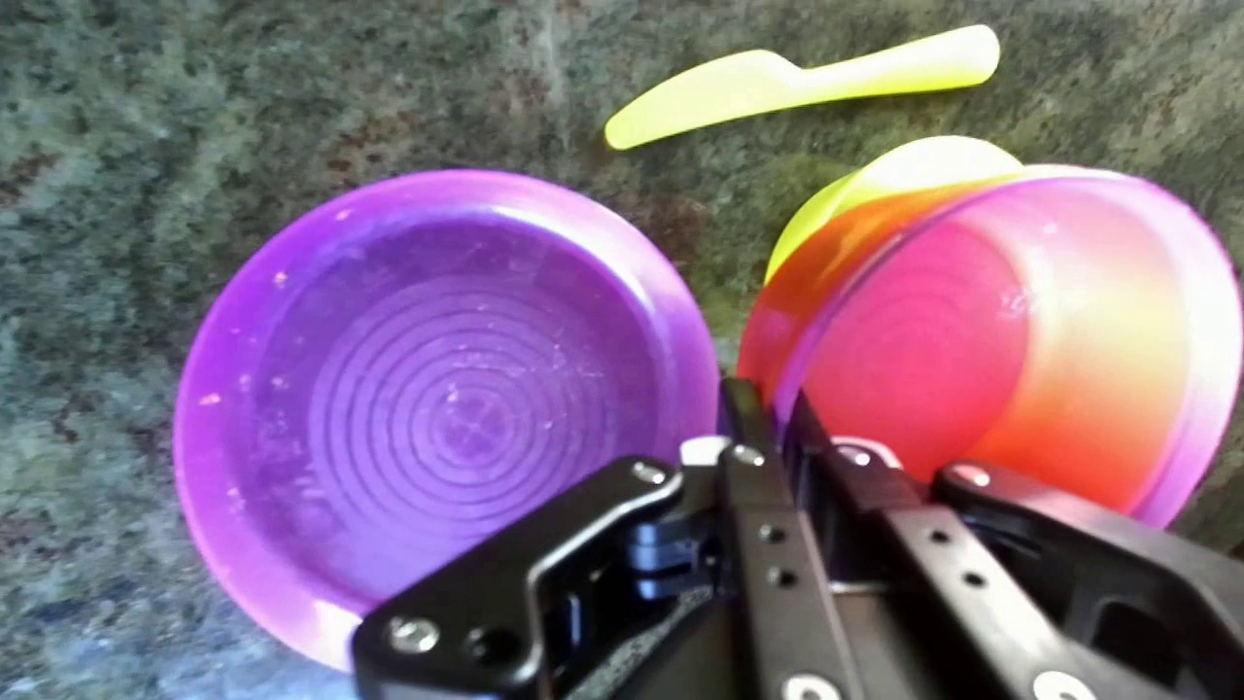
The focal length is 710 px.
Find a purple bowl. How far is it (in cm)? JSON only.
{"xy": [451, 348], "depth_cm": 25.8}
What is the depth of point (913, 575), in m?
0.091
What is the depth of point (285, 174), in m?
0.235
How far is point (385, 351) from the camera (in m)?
0.252
